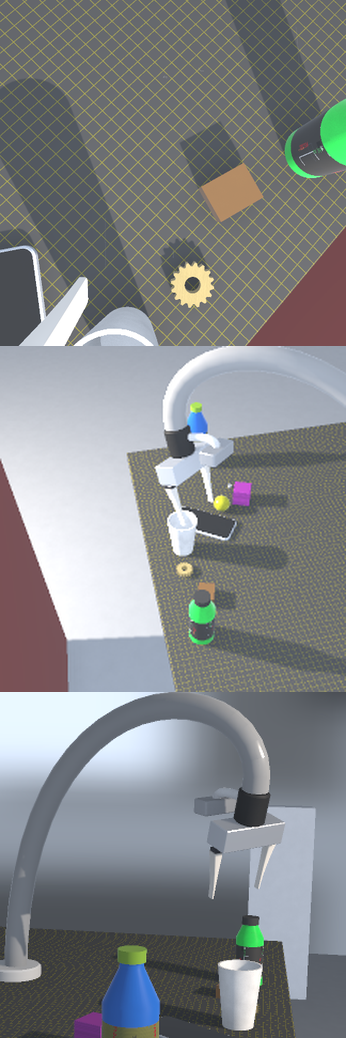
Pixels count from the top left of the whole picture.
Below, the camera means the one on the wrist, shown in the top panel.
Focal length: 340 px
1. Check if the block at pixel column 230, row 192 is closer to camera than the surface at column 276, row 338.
Yes.
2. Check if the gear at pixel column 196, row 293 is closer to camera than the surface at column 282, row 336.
Yes.
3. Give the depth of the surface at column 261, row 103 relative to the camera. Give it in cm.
32.2
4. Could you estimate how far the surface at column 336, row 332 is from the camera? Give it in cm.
79.1
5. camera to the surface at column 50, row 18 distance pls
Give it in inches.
12.7
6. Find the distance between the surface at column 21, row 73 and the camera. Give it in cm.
31.5
